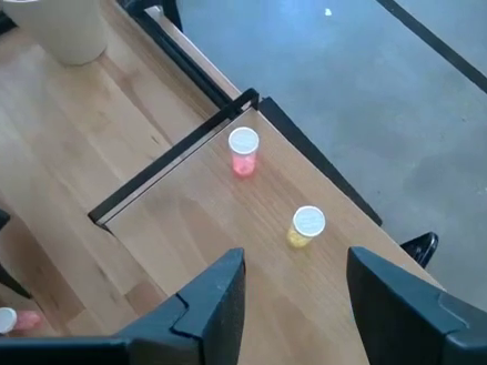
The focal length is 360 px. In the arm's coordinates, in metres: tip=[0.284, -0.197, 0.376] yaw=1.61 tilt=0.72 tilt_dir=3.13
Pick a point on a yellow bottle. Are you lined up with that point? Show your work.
Yellow bottle: pixel (305, 225)
Going straight down, the gripper lands at: (269, 311)
Gap right in the picture ≈ 0.028 m
Gap up in the picture ≈ 0.065 m
Picture right, in the arm's axes = (cos(yaw), sin(yaw)) = (cos(1.61), sin(1.61)) = (-0.039, 0.999)
Picture up, in the arm's axes = (-sin(yaw), cos(yaw)) = (-0.999, -0.039)
Move = gap right * picture right + gap up * picture up = 0.028 * (-0.039, 0.999) + 0.065 * (-0.999, -0.039) = (-0.066, 0.025) m
Goal = tip + move = (0.284, -0.197) + (-0.066, 0.025) = (0.218, -0.172) m
Distance to move = sqrt((-0.066)^2 + 0.025^2) = 0.071 m
Lined up (within 0.02 m)? 0.071 >= 0.02, so no
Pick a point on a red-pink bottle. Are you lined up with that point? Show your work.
Red-pink bottle: pixel (244, 152)
Going straight down, the gripper lands at: (269, 311)
Gap right in the picture ≈ -0.025 m
Gap up in the picture ≈ 0.129 m
Picture right, in the arm's axes = (cos(yaw), sin(yaw)) = (cos(1.61), sin(1.61)) = (-0.039, 0.999)
Picture up, in the arm's axes = (-sin(yaw), cos(yaw)) = (-0.999, -0.039)
Move = gap right * picture right + gap up * picture up = -0.025 * (-0.039, 0.999) + 0.129 * (-0.999, -0.039) = (-0.128, -0.030) m
Goal = tip + move = (0.284, -0.197) + (-0.128, -0.030) = (0.156, -0.227) m
Distance to move = sqrt((-0.128)^2 + (-0.030)^2) = 0.131 m
Lined up (within 0.02 m)? 0.131 >= 0.02, so no
